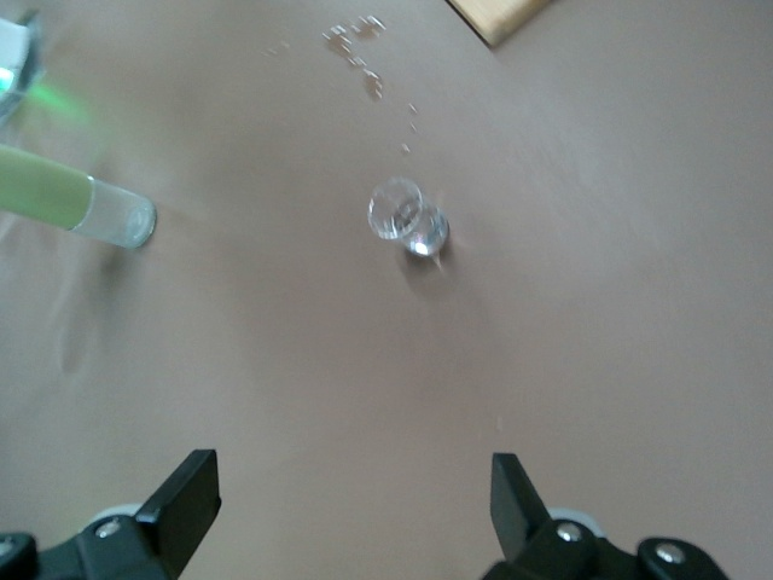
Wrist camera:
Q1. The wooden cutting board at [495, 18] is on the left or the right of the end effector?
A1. right

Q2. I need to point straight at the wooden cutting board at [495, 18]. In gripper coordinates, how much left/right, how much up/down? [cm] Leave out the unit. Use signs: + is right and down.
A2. 10.6, -26.8

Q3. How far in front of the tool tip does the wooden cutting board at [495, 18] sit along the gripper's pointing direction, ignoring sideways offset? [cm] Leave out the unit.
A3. 27.2

